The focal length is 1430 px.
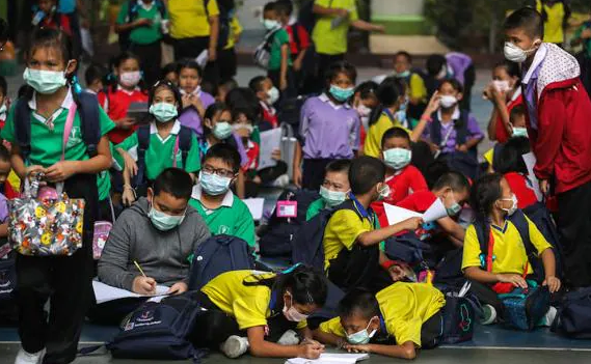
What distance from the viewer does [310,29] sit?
621 inches

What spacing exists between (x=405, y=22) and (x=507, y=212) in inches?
529

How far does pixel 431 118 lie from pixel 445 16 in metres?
10.5

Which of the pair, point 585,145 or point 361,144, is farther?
point 361,144

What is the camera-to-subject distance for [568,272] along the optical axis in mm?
8823

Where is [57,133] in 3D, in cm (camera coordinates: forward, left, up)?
(740, 123, 25)

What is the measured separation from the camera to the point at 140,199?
8387 mm

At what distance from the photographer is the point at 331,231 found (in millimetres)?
8526

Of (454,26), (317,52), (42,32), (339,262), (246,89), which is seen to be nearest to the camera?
(42,32)

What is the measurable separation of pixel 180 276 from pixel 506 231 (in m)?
1.97

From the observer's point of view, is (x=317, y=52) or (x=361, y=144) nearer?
(x=361, y=144)

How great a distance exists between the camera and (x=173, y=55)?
15402 millimetres

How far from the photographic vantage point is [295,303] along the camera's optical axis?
24.0 feet

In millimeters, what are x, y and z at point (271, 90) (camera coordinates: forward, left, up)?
(13972, 233, 891)

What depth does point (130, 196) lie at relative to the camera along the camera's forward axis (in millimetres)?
9402

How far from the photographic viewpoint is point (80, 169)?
7.33 meters

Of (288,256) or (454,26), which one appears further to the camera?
(454,26)

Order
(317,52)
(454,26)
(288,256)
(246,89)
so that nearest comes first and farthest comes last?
(288,256)
(246,89)
(317,52)
(454,26)

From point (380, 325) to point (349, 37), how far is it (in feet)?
48.2

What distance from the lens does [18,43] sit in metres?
22.0

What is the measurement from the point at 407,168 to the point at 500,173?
0.98 meters

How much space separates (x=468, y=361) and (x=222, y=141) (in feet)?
13.5

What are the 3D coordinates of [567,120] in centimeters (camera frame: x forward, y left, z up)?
(842, -160, 36)
